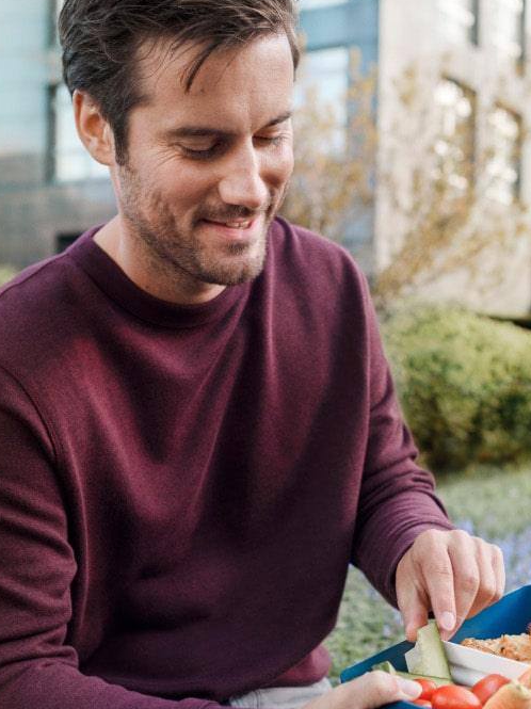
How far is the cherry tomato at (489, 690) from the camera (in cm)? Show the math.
Opposite edges: (481, 704), (509, 679)
Real span: about 4.8 cm
Apparent span = sqrt((509 - 481)^2 + (704 - 679)^2) = 38 px
Focal length: about 1120 px
Distance from the camera = focal length * real span / apparent span = 1120 * 4.8 / 38 = 141.5 cm
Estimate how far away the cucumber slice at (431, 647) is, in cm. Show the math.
Opposite edges: (429, 619), (444, 683)
Real span: about 9.3 cm
Apparent span = sqrt((444 - 429)^2 + (683 - 619)^2) = 66 px
Distance from the camera = focal length * real span / apparent span = 1120 * 9.3 / 66 = 157.8 cm
